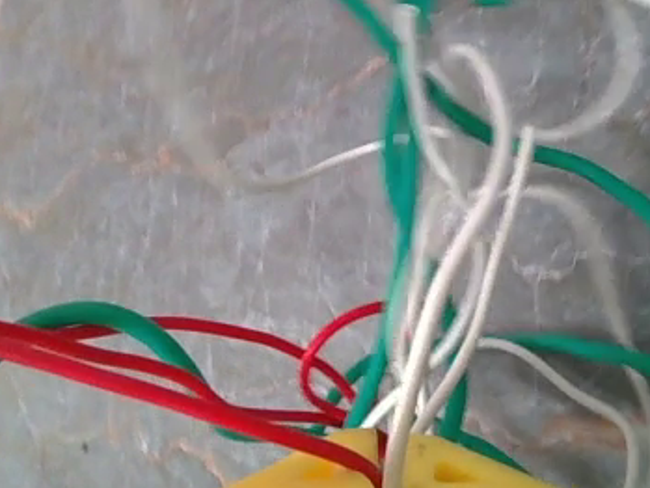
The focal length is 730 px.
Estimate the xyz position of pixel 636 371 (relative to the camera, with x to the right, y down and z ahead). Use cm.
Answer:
(5.2, 2.2, 11.9)

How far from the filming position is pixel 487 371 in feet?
0.473

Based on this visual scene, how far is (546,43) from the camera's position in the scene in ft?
0.469

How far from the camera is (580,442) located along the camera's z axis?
0.413 ft

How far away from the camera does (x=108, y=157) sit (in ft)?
1.048

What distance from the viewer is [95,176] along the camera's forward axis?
32.7 cm

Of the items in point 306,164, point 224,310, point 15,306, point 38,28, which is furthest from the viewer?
point 38,28

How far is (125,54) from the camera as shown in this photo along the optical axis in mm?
324

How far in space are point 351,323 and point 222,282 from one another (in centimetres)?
6.3

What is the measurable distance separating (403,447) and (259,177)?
0.149 meters

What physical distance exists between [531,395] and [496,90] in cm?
6.2

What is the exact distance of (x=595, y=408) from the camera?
0.408 ft

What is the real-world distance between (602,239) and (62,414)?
0.253 m

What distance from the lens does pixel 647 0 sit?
12.6 centimetres

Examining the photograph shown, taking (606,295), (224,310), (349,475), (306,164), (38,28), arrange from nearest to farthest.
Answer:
(349,475) → (606,295) → (306,164) → (224,310) → (38,28)

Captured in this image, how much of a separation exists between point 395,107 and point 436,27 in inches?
0.85

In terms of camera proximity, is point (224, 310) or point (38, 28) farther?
point (38, 28)

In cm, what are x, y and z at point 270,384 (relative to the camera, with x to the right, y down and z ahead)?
(-1.4, 3.8, 20.1)

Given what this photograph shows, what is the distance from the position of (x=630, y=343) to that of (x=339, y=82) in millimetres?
109

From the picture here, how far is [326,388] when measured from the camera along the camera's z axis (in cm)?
18.2

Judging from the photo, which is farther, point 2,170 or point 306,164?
point 2,170

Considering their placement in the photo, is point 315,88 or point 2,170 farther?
point 2,170

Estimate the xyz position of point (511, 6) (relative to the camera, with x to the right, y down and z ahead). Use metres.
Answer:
(0.040, -0.052, 0.152)
